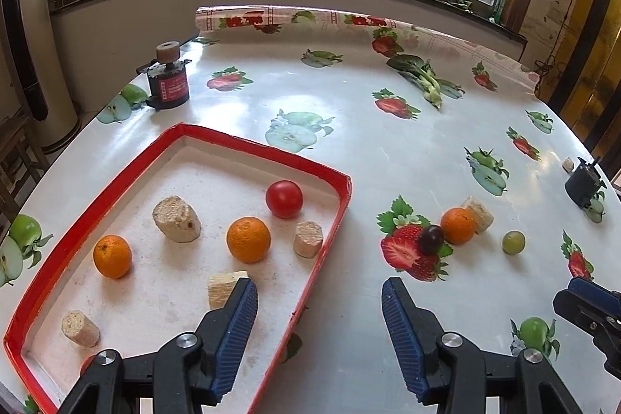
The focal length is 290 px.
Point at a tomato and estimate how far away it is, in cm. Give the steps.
Location: (284, 199)
Endpoints: (281, 180), (287, 218)
Size in pixels = √((287 - 281)² + (218 - 180)²) = 38 px
Real size ≈ 3.3 cm
Depth = focal length × real size / size in pixels = 290 × 3.3 / 38 = 25.2 cm
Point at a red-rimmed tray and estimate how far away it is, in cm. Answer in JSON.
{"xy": [99, 202], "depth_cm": 21.0}
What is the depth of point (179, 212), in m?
0.21
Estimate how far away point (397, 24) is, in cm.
49.3
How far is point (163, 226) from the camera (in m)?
0.21
